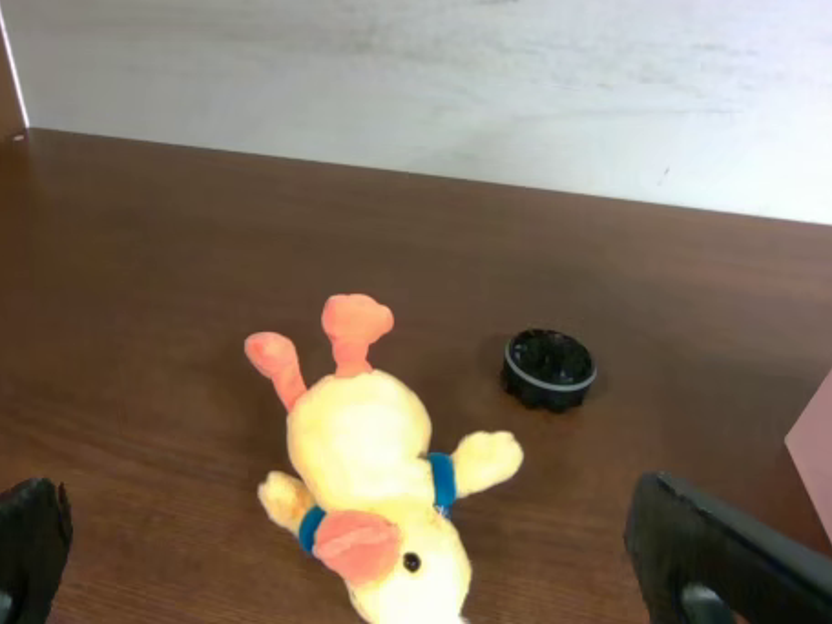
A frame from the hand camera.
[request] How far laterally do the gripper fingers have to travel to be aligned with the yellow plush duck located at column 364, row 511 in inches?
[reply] right by 0.2 inches
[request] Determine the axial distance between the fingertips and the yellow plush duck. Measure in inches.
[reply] 3.8 inches
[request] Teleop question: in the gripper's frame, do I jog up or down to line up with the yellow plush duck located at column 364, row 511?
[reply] down
